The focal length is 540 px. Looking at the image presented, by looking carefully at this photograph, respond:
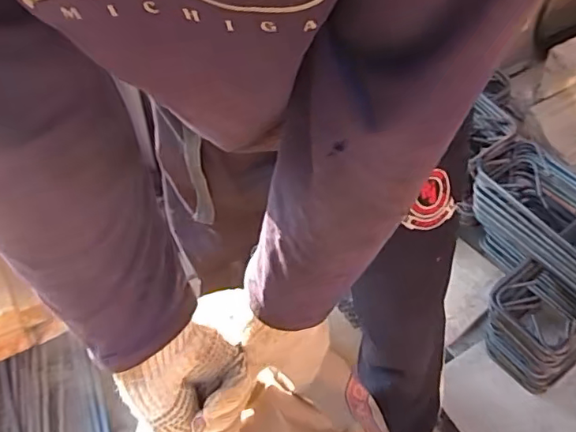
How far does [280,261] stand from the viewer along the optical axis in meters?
0.41

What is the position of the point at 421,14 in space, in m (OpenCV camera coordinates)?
(0.059, -0.088, 0.226)

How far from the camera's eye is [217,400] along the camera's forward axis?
429 mm

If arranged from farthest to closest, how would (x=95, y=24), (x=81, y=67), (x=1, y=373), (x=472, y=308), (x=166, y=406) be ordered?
(x=1, y=373)
(x=472, y=308)
(x=166, y=406)
(x=81, y=67)
(x=95, y=24)

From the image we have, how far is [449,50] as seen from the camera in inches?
8.86

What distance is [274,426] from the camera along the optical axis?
1.588 feet

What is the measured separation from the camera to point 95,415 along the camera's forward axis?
1100mm

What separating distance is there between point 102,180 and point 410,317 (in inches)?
13.62

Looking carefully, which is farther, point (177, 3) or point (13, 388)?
point (13, 388)

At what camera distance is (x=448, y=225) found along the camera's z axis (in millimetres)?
528

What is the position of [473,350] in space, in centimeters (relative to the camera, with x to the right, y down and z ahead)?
(37.1, 26.7, 103.5)

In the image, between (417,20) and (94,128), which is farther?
(94,128)

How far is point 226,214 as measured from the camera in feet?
2.29

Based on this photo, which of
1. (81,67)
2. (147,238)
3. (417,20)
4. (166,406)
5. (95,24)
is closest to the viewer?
(417,20)

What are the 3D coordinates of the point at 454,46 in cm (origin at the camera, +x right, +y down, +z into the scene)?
(7.3, -7.3, 22.2)

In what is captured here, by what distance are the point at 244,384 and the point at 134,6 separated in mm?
311

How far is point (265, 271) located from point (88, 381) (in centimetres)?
87.0

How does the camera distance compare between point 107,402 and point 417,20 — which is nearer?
point 417,20

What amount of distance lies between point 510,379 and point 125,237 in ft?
2.83

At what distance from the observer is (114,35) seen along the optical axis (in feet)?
0.86

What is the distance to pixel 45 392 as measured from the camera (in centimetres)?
117.5

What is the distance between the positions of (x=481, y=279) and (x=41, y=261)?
0.94 metres

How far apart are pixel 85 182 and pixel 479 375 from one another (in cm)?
88.4
